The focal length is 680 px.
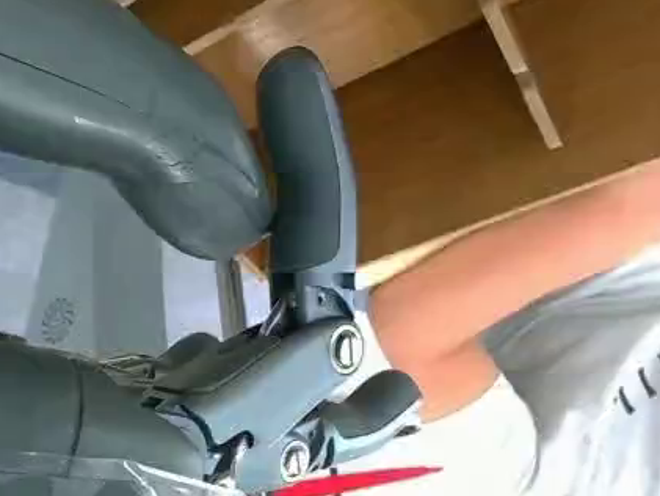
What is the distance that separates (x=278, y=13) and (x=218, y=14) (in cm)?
5.1

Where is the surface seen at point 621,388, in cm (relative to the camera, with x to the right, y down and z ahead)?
(30.7, 14.8, 74.5)

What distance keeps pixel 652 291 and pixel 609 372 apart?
118 mm

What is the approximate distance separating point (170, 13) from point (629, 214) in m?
0.391

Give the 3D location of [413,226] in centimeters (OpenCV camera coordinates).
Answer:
(2.4, -0.6, 20.0)

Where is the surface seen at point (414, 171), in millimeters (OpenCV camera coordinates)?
(25, -23, 205)

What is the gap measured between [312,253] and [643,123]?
103mm

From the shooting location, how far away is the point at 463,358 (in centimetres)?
63.3

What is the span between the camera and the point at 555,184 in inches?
7.27

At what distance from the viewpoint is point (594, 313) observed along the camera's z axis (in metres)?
0.793

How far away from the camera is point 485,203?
0.192m

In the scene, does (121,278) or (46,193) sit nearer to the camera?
(121,278)

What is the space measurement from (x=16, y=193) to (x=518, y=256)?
165.0 cm

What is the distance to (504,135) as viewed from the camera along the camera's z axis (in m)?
0.195

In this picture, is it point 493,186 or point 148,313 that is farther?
point 148,313

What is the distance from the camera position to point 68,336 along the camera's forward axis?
1.256 meters

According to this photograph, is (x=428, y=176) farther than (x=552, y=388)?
No

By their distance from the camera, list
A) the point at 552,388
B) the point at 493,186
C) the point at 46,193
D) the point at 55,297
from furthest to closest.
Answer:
the point at 46,193 → the point at 55,297 → the point at 552,388 → the point at 493,186

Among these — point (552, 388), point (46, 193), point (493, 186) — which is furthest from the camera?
point (46, 193)

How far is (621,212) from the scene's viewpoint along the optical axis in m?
0.472

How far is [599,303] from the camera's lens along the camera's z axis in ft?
2.621

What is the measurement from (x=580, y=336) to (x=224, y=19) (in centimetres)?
71.4

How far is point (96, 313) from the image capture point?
1.239 m
